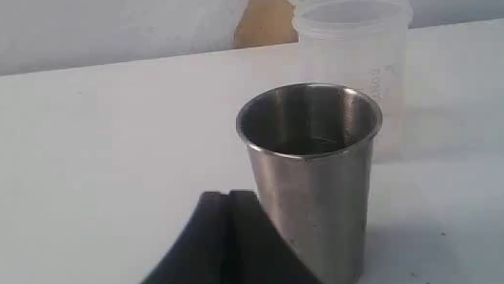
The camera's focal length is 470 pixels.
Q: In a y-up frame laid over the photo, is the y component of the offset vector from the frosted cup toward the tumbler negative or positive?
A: Negative
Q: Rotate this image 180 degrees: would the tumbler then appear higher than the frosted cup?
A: Yes
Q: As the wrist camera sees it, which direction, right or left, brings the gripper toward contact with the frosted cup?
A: Right
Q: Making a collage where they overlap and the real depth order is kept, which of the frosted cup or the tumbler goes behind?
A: The frosted cup
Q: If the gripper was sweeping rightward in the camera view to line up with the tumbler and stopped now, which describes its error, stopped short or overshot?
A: Stopped short
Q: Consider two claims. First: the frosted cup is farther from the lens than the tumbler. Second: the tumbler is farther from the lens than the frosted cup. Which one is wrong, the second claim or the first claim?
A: The second claim
